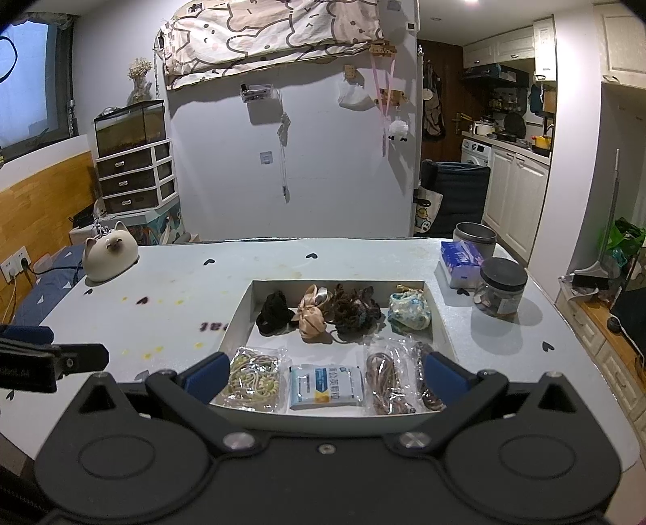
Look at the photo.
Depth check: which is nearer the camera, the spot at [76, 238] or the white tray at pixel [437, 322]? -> The white tray at pixel [437, 322], by the look of it.
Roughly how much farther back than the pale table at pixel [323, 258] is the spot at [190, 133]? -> About 18.5 inches.
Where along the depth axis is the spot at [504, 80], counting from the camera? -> 80.9 inches, roughly.
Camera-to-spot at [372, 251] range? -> Around 28.6 inches.
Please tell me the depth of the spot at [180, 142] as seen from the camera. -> Its depth is about 46.9 inches.
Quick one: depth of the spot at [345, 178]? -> It's about 51.0 inches away.
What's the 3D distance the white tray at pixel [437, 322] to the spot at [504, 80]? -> Somewhere around 117.2 inches.
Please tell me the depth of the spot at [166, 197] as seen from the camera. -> It's about 47.7 inches away.
